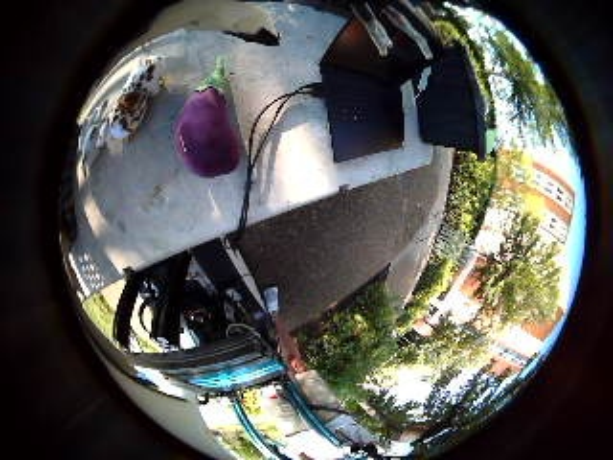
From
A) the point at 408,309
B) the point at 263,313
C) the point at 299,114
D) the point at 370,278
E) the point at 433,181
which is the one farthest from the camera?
the point at 408,309

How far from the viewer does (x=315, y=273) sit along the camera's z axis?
1146 millimetres

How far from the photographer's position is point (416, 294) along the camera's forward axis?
4.243 meters

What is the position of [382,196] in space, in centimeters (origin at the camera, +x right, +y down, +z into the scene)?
(59.5, -15.7, 131.5)

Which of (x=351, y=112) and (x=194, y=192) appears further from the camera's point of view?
(x=351, y=112)

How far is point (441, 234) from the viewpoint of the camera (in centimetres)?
333.1

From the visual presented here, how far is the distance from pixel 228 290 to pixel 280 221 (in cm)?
48.1

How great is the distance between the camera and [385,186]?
1.304 m

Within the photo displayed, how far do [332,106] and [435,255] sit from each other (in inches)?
203.31

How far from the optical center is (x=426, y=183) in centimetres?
186.2

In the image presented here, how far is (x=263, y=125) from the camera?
0.232 meters

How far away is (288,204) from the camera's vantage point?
0.319m

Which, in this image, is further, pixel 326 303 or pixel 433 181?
pixel 433 181

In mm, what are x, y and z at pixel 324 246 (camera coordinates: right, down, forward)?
(33, 262, 1108)

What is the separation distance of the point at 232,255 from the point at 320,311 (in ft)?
4.403

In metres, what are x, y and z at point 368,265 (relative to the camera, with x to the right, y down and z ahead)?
(0.571, 0.622, 1.598)

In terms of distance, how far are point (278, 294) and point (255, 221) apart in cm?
97.6

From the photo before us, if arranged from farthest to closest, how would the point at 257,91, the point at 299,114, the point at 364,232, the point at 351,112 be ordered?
1. the point at 364,232
2. the point at 351,112
3. the point at 299,114
4. the point at 257,91

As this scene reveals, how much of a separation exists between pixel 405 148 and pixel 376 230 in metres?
1.066

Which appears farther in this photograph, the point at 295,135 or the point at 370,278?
the point at 370,278

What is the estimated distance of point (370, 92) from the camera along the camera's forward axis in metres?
0.313

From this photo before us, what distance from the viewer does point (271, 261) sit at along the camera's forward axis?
2.947ft

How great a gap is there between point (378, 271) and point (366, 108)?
1.947 metres
